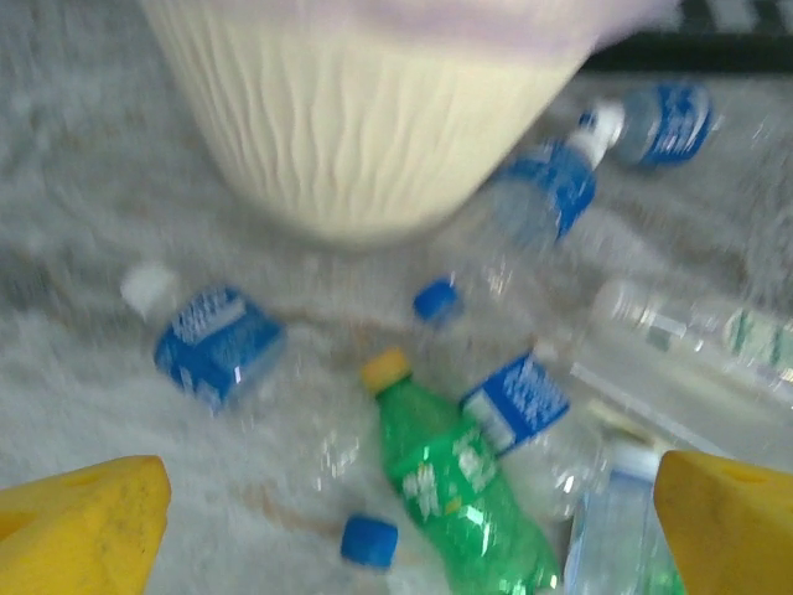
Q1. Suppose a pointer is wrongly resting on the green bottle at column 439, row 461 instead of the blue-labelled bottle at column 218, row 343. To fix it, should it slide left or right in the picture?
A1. left

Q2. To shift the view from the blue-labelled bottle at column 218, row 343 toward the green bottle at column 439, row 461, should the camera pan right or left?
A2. right

